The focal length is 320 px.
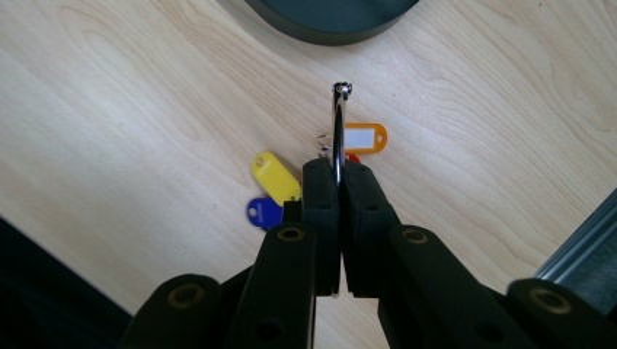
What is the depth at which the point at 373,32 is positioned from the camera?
21.7 centimetres

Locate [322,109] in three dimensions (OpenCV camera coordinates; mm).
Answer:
(11, -48, 236)

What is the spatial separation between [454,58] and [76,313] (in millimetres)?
346

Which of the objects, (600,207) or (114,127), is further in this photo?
(600,207)

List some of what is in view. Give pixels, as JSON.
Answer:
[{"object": "key ring", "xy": [338, 134]}]

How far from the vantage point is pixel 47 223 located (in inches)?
8.99

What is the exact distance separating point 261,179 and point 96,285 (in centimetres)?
15.3

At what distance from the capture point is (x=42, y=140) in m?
0.222

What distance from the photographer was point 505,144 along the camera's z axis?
0.824 ft

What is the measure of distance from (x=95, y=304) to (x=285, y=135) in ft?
0.632

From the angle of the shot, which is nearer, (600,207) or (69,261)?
(69,261)

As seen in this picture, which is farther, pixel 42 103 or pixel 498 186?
pixel 498 186

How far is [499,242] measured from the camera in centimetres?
25.9

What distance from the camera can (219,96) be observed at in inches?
8.99

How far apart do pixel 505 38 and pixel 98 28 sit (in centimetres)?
29.9

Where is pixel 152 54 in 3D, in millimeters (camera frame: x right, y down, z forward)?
(-110, -85, 222)

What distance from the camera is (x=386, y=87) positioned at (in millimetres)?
238

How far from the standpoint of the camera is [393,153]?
244 millimetres
